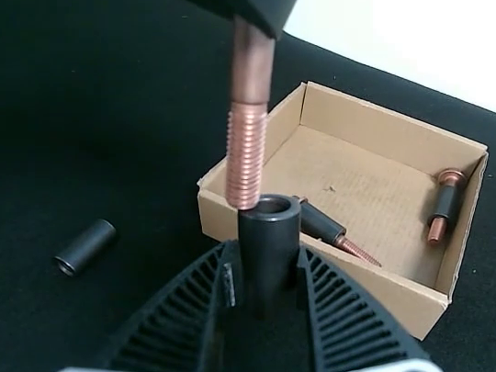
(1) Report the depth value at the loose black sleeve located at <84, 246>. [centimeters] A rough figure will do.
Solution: Its depth is about 25 centimeters.
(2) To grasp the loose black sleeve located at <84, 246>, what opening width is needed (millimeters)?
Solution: About 16 millimeters, judging by the image.
